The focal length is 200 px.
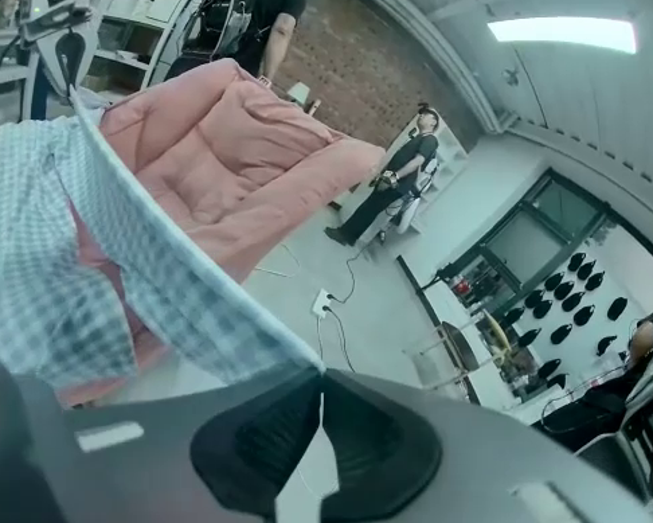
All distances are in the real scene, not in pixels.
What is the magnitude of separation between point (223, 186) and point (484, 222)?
278.7cm

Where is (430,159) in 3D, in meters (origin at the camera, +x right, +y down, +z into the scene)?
(0.939, -0.933, 1.620)

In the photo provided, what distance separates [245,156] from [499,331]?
71.96 inches

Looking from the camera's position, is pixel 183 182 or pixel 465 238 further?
pixel 465 238

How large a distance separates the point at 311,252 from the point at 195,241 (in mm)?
1454

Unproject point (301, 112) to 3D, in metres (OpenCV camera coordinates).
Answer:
(-0.060, -0.362, 0.430)

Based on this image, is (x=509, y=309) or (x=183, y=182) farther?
(x=509, y=309)

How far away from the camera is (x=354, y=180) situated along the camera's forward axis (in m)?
0.345

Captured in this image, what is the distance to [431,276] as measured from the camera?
2528mm

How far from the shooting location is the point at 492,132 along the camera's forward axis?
6.948 ft

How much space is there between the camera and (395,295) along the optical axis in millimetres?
2176

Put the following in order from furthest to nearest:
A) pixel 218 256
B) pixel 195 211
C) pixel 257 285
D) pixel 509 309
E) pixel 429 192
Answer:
pixel 429 192 > pixel 509 309 > pixel 257 285 > pixel 195 211 > pixel 218 256

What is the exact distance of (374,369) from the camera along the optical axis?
1176 millimetres

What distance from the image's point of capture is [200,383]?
61.1cm

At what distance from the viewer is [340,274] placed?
1.728 m

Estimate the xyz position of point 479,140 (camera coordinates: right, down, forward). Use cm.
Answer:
(228.6, -184.5, 237.5)

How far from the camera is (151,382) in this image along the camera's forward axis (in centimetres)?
50.2

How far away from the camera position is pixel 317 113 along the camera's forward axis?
6.998 ft

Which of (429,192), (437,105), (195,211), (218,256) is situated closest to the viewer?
(218,256)

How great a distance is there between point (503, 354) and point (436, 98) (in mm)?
2933

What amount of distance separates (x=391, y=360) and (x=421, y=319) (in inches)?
40.54

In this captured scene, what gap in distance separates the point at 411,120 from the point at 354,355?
2820mm

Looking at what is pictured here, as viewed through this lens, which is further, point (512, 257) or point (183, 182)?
point (512, 257)
